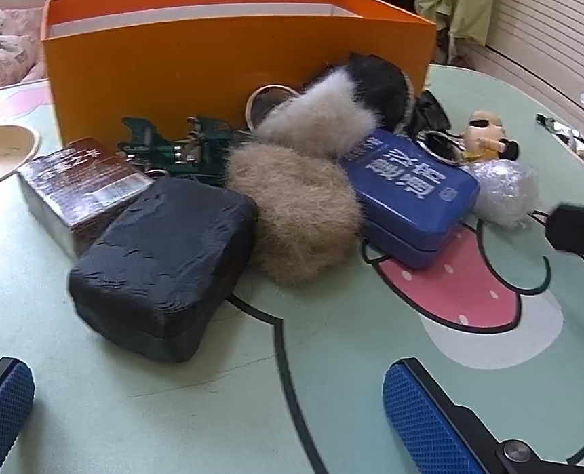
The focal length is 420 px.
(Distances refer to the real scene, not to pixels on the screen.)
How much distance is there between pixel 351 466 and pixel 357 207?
0.08 meters

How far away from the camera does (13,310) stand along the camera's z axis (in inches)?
4.61

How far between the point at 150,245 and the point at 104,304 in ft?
0.07

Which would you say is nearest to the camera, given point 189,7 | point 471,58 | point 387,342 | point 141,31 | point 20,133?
point 387,342

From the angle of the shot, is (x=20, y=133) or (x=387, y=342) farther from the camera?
(x=20, y=133)

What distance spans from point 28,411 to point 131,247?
5.6 cm

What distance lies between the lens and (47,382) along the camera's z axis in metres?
0.10

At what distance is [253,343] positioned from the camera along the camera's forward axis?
0.13 meters

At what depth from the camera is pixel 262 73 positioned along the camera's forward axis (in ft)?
0.68

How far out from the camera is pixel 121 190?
0.14m

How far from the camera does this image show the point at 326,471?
98mm

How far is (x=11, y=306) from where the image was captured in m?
0.12

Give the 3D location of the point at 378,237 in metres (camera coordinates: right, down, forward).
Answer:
(0.035, 0.000, 0.164)

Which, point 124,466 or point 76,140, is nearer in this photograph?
point 124,466

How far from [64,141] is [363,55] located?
16.2cm

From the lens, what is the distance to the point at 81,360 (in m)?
0.11

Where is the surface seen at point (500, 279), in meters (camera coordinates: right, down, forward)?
(0.093, 0.018, 0.168)
